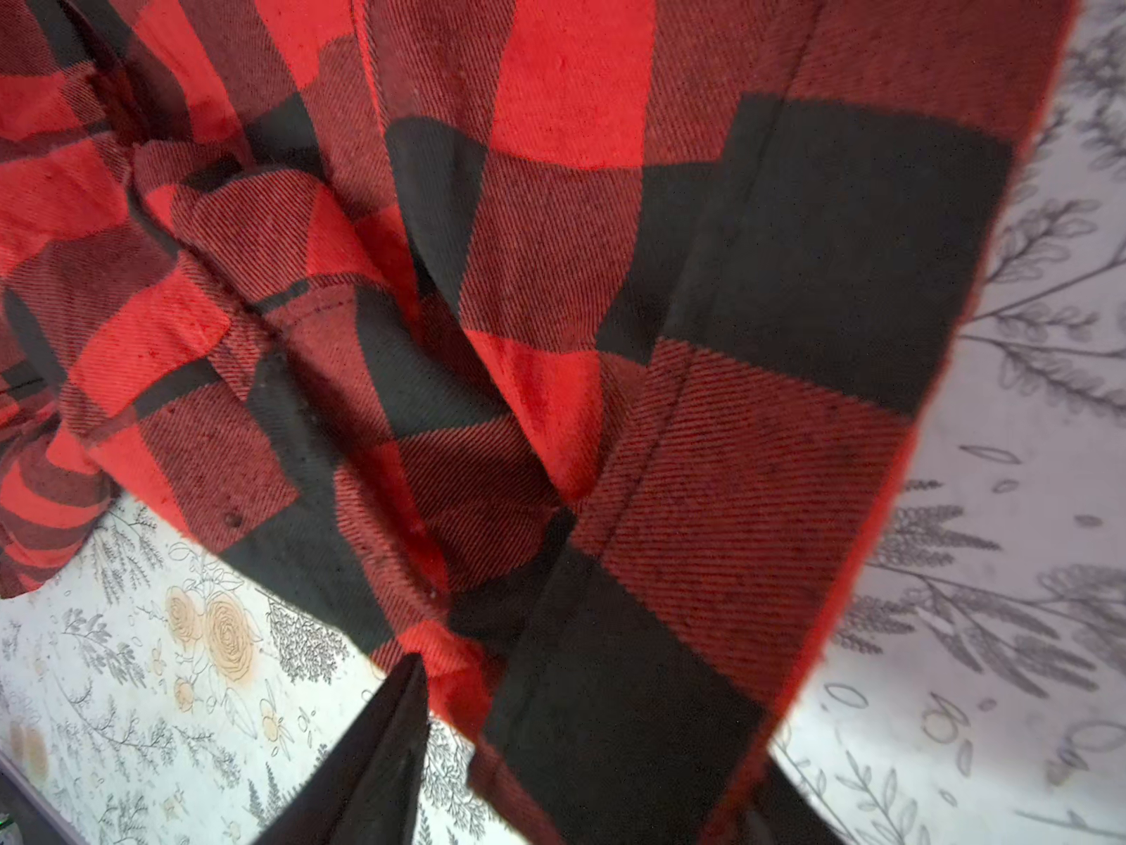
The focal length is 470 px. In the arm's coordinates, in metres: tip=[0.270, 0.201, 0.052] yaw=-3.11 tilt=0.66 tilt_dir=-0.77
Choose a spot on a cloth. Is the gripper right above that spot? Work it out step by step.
Cloth: at (487, 301)
Spot straight below the gripper: (613, 606)
Offset right in the image ~ -0.019 m
Offset up in the image ~ 0.074 m
Image right, in the arm's axes = (cos(yaw), sin(yaw)) = (cos(-3.11), sin(-3.11)) = (-1.000, -0.032)
Image up, in the arm's axes = (-sin(yaw), cos(yaw)) = (0.032, -1.000)
Move = offset right * image right + offset up * image up = -0.019 * (-1.000, -0.032) + 0.074 * (0.032, -1.000) = (0.021, -0.073) m
Target = tip + move = (0.270, 0.201) + (0.021, -0.073) = (0.291, 0.128) m
Length of the move = sqrt(0.021**2 + (-0.073)**2) = 0.076 m
Lined up (within 0.02 m)? 0.076 >= 0.02, so no
